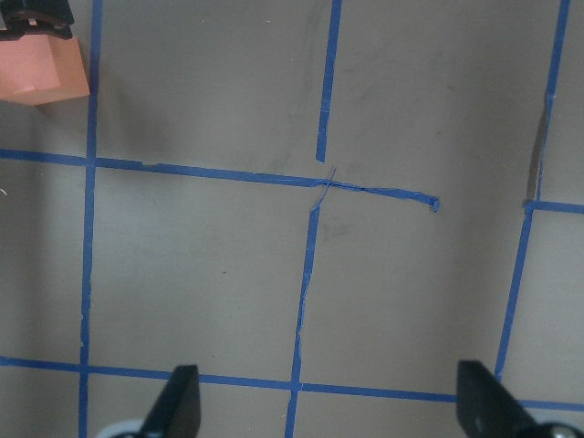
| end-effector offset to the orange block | 24 cm left, then 17 cm up, then 24 cm forward. |
